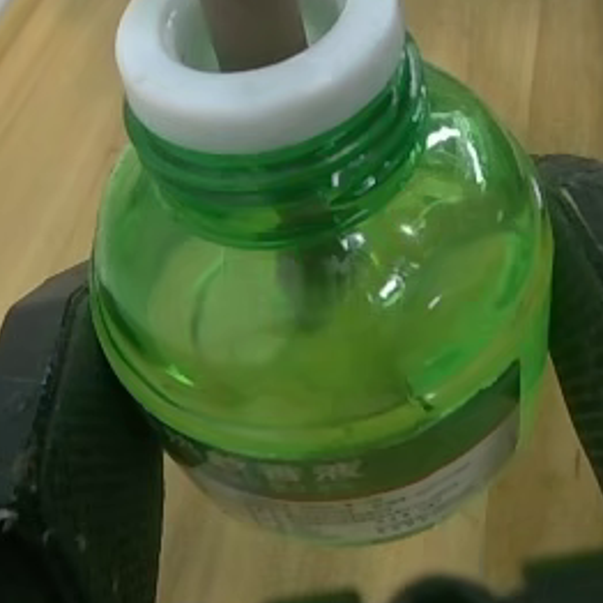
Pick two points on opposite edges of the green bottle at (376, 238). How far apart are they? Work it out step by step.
True span ≈ 4.0 cm
Edge pixels: (99, 224), (550, 248)
Span in the image = √((550 - 99)² + (248 - 224)²) = 452 px
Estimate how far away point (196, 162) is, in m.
0.068
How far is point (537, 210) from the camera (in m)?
0.082
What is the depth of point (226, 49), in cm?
6.9
